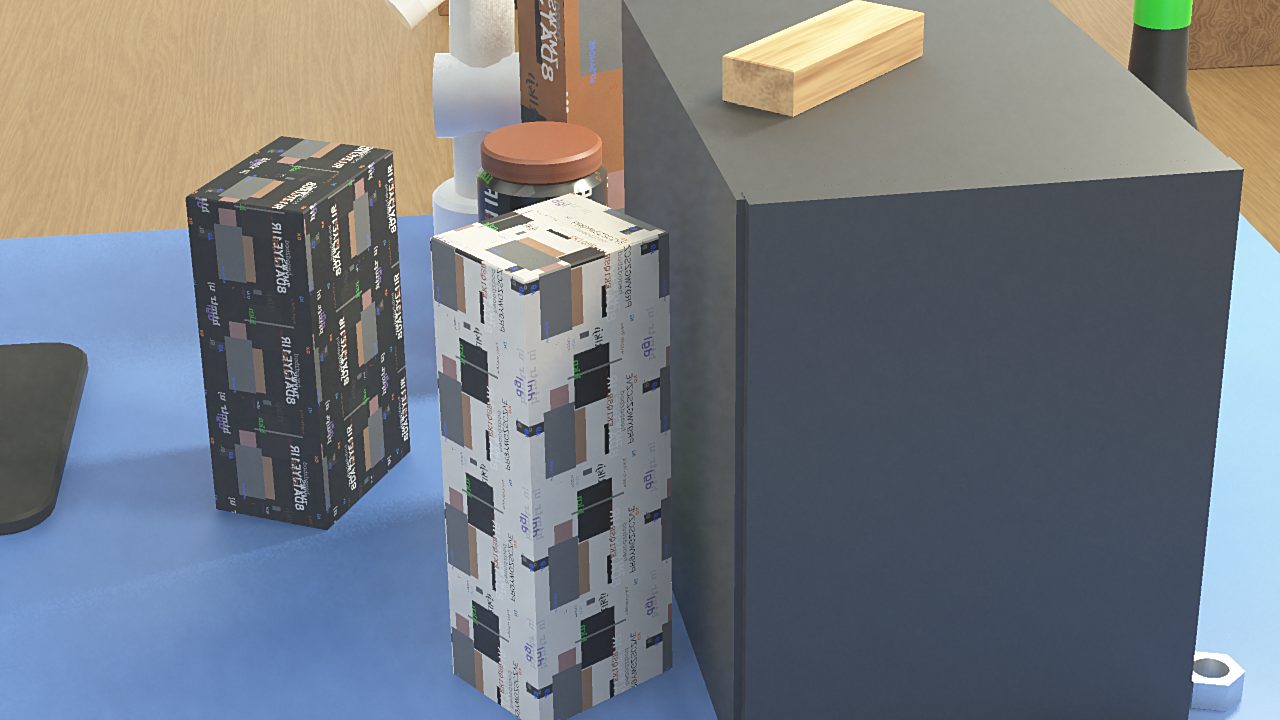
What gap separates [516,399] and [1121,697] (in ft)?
0.958

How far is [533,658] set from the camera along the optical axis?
3.337ft

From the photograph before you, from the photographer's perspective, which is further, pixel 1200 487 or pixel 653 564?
pixel 653 564

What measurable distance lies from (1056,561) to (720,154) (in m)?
0.221

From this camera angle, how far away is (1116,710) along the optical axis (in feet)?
3.349

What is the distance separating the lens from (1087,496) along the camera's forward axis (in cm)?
97.3

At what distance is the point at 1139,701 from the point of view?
1021 millimetres

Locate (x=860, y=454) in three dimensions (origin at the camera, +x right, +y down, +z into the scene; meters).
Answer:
(0.088, 0.038, 0.947)

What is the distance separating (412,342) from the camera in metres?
1.406

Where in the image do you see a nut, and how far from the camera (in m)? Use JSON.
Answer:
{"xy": [1215, 682], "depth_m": 1.036}

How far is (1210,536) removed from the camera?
3.877 ft

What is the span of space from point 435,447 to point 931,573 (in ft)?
1.261

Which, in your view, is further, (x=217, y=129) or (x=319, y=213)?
(x=217, y=129)

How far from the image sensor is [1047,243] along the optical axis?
36.28 inches

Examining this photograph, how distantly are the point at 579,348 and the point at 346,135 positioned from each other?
307.6cm

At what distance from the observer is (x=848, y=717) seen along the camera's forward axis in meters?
0.999

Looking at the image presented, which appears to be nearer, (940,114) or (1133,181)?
(1133,181)

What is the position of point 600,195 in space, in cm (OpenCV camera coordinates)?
(-2.2, -9.2, 132.2)
